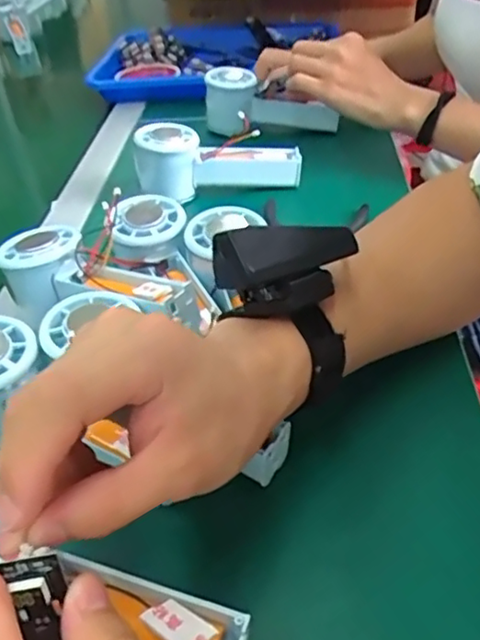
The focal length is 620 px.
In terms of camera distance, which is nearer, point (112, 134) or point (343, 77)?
point (343, 77)

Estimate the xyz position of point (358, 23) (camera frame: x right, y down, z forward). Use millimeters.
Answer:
(180, -451, 937)

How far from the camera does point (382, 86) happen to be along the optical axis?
56.2 centimetres

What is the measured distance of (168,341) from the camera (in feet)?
0.739

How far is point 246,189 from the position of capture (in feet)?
1.897

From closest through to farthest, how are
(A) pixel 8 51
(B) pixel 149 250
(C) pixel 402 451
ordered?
(C) pixel 402 451
(B) pixel 149 250
(A) pixel 8 51

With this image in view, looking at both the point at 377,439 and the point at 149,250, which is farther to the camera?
the point at 149,250

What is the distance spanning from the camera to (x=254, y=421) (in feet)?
0.846

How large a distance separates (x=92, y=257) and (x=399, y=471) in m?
0.233

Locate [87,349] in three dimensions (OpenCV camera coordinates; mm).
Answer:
(-54, 11, 223)

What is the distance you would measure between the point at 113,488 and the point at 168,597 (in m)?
0.060

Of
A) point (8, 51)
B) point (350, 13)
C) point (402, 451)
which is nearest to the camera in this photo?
point (402, 451)

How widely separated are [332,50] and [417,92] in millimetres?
88

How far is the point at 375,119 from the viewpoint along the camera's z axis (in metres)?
0.578

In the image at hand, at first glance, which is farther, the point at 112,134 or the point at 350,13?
the point at 350,13

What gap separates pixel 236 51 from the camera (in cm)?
91.8

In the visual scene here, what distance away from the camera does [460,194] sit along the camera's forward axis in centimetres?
38.5

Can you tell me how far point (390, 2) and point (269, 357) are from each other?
2.751 feet

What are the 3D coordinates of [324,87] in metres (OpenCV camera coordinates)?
(0.079, -0.217, 0.576)

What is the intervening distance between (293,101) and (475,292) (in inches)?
14.94

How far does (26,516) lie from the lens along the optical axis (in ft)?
0.644

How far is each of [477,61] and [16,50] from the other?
0.813 metres

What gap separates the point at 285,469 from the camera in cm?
33.1
